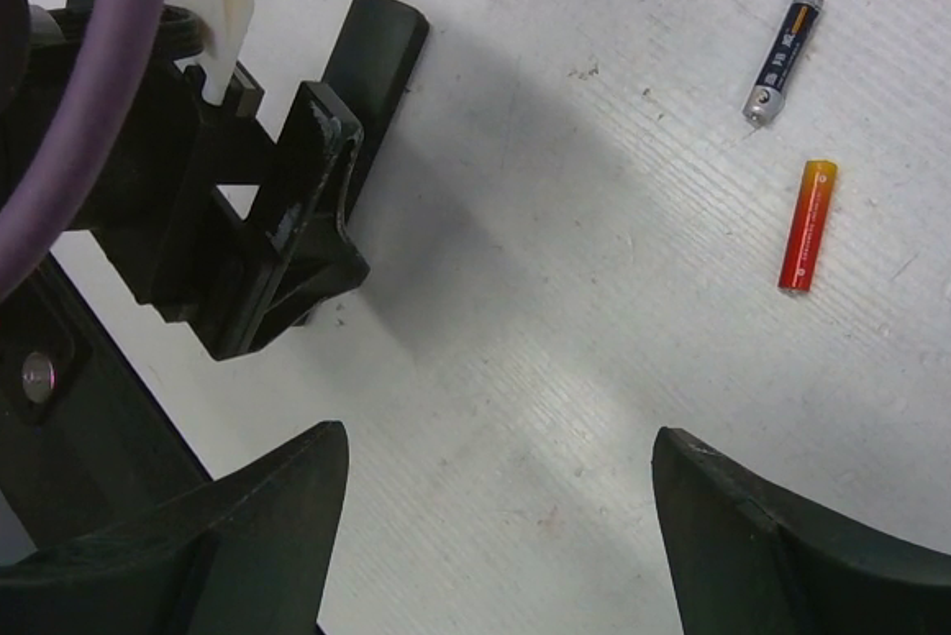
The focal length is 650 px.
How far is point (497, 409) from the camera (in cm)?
26.7
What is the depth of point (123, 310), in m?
0.361
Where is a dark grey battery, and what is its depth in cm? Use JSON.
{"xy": [766, 99], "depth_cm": 21.8}
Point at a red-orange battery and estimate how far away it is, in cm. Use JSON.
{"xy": [820, 173], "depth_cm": 21.0}
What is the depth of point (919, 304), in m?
0.206
